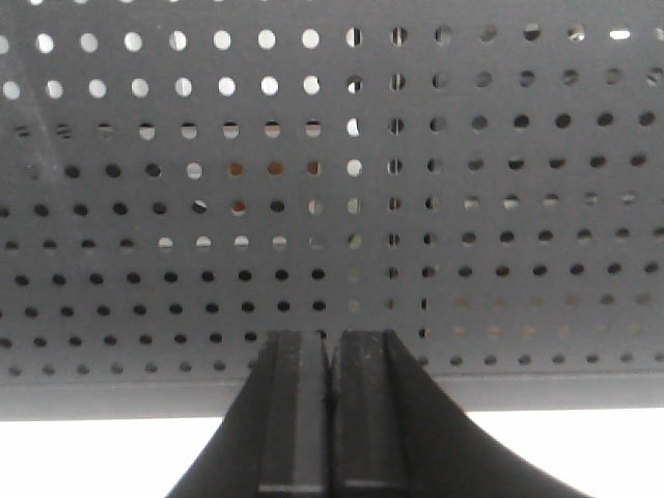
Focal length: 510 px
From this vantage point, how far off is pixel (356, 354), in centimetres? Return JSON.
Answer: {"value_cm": 9.7}
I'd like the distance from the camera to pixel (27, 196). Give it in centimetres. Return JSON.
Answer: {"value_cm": 20.8}
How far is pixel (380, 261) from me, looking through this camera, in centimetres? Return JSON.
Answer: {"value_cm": 21.9}
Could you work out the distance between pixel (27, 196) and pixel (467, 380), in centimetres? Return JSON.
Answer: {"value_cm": 20.7}
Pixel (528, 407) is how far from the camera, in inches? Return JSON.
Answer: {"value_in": 9.9}
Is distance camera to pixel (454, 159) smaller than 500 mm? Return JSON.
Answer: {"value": true}
